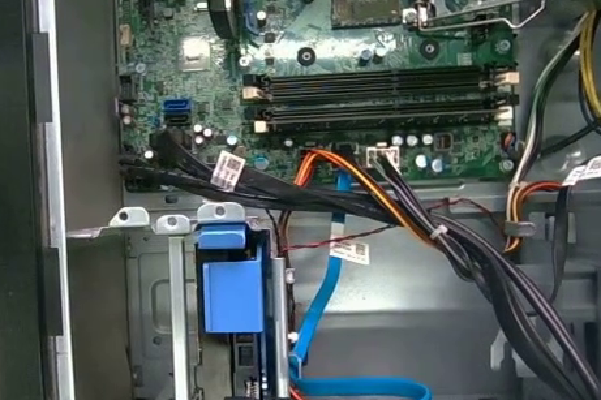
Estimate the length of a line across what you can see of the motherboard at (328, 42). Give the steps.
Real size ≈ 24.5 cm
Endpoints: (117, 42), (514, 42)
Size in pixels = 514 - 117 = 397 px
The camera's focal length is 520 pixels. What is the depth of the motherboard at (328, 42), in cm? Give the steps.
Depth = focal length * real size / size in pixels = 520 * 24.5 / 397 = 32.1 cm
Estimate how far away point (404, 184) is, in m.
0.28
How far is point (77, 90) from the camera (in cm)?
24.8
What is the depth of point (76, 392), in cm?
19.1
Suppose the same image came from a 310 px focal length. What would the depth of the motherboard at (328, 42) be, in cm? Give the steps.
Depth = focal length * real size / size in pixels = 310 * 24.5 / 397 = 19.1 cm
